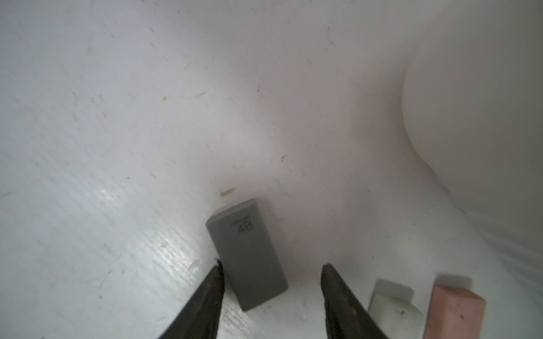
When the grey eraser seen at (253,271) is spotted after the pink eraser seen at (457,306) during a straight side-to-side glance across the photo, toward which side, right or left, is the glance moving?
left

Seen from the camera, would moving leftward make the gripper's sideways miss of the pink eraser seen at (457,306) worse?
yes

